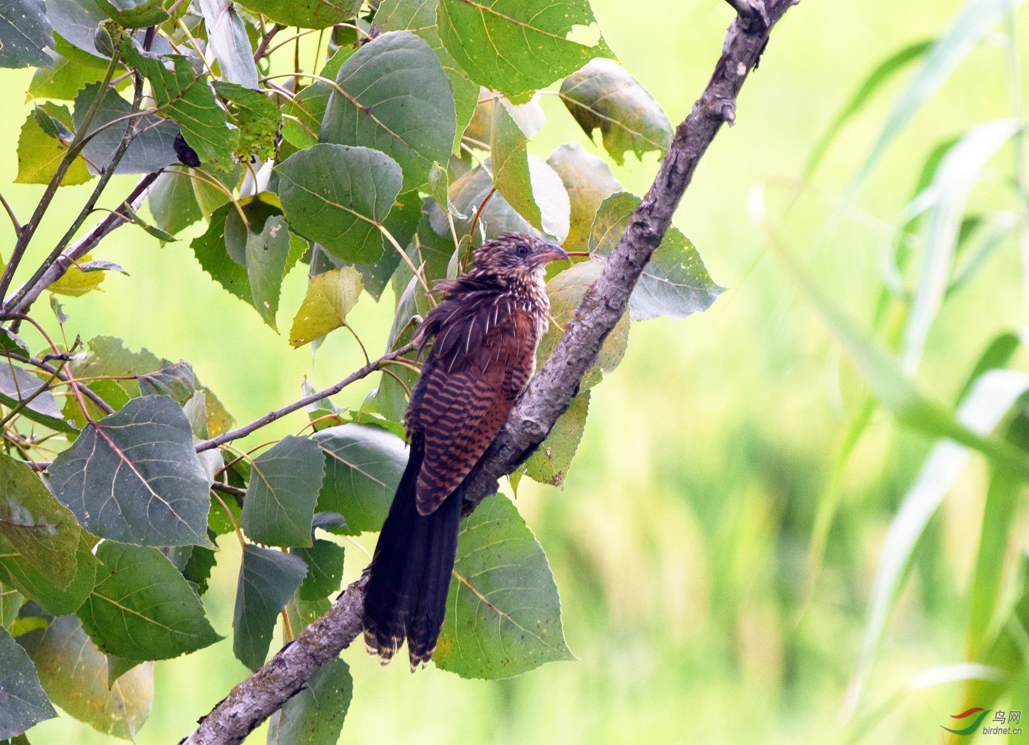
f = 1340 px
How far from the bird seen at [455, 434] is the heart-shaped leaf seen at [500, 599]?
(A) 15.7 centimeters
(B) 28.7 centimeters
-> A
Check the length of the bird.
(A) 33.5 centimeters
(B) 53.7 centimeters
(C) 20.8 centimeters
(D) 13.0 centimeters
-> A
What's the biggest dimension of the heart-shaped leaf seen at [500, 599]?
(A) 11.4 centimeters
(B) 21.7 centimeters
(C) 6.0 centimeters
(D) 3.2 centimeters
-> A
